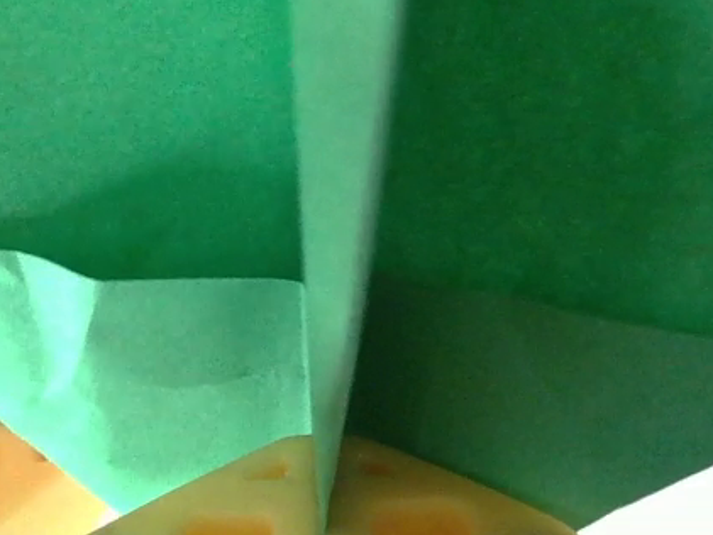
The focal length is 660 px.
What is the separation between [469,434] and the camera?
0.276 ft

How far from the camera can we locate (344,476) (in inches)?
3.09

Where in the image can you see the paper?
[21,31]

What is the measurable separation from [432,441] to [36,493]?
0.218 feet

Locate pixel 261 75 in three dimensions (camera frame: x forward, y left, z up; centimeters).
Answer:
(6.3, 0.9, 1.9)

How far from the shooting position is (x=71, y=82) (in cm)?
6.5

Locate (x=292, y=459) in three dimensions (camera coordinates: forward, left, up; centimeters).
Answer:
(8.3, 0.8, -2.4)

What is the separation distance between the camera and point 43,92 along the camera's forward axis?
6.6 centimetres

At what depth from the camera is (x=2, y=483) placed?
10.4cm

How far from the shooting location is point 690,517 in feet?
0.414

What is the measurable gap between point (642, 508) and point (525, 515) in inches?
2.85

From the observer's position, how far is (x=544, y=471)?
8.4 centimetres

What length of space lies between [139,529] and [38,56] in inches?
1.95

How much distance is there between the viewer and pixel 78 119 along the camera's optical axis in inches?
2.61
